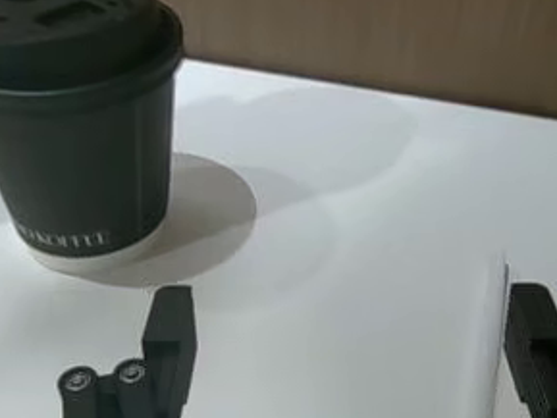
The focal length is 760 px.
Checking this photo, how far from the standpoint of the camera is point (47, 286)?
1.033ft

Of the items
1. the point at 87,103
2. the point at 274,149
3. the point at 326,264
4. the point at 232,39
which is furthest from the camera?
the point at 232,39

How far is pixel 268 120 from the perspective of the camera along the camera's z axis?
16.20 inches

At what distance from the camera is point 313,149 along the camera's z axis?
15.35 inches

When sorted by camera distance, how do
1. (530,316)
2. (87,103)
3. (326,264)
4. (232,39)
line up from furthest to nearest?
1. (232,39)
2. (326,264)
3. (87,103)
4. (530,316)

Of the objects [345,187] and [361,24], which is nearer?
[345,187]

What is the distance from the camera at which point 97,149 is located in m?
0.271

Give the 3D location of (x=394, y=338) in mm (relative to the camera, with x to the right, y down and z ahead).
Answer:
(44, 49, 292)

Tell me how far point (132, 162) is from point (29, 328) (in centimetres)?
7.5

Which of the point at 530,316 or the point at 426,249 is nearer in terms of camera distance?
the point at 530,316

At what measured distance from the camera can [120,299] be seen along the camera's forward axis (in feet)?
1.013

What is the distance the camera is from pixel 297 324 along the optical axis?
29.8 centimetres

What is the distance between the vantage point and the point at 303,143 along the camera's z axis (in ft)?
1.295

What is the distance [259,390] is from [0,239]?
5.48 inches

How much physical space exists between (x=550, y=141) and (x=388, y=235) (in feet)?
0.395

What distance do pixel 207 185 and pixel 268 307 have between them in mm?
85

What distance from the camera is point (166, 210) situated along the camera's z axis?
13.02 inches

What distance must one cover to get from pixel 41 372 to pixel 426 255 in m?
0.161

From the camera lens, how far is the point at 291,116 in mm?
415

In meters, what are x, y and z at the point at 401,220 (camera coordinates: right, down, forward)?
(0.056, 0.005, 0.346)

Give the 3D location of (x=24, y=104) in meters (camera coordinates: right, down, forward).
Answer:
(-0.084, -0.034, 0.250)

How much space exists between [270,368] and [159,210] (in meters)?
0.084

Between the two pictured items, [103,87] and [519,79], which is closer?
[103,87]
